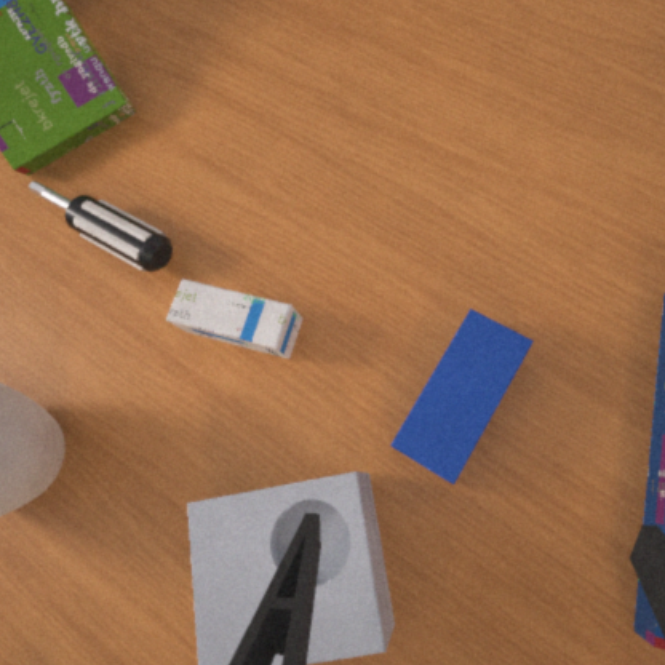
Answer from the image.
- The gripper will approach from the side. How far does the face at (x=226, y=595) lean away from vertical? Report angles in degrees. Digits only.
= 90
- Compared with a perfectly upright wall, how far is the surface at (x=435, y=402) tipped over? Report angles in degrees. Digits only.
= 90
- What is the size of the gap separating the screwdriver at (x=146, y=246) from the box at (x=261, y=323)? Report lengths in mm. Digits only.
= 22
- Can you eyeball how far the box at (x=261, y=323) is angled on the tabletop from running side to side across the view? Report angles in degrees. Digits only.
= 17
